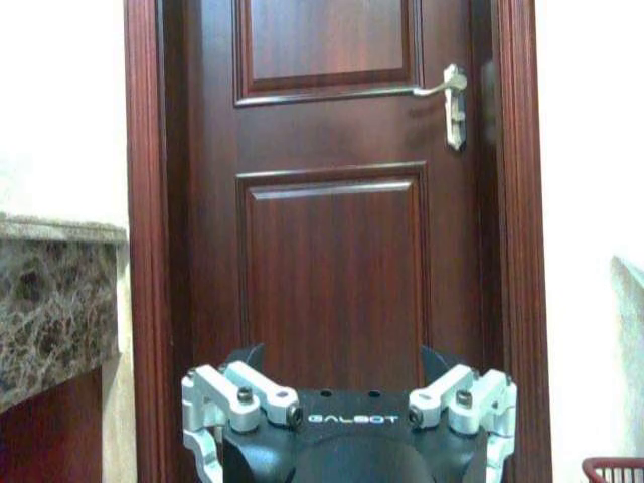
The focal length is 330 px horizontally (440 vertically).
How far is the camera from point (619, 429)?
596 mm

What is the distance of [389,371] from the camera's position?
719 millimetres

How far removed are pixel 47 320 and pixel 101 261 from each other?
126 mm

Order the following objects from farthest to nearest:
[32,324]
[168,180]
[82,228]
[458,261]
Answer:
[458,261], [168,180], [82,228], [32,324]

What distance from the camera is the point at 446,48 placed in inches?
28.80

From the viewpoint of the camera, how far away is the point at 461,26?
2.392 feet

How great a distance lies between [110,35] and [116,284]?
391 mm

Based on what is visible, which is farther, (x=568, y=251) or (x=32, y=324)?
(x=568, y=251)

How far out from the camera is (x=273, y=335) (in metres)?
0.733

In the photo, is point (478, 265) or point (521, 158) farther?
point (478, 265)

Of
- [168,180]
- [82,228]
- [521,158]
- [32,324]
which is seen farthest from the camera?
[168,180]

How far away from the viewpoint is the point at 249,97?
749 millimetres

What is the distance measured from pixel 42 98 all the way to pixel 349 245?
0.683 meters

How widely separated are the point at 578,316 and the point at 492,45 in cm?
42.5

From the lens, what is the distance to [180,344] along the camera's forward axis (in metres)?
0.677

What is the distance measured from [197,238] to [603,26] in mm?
887

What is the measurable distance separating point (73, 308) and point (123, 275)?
0.360 ft

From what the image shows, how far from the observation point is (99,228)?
1.837 feet

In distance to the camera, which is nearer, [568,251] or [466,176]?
[568,251]

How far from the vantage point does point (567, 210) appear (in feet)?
2.020

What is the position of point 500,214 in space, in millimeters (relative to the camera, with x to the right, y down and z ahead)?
(337, -45, 624)

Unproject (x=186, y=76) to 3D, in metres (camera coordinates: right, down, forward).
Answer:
(-0.314, -0.289, 0.743)

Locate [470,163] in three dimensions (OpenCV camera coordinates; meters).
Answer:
(0.322, -0.137, 0.719)
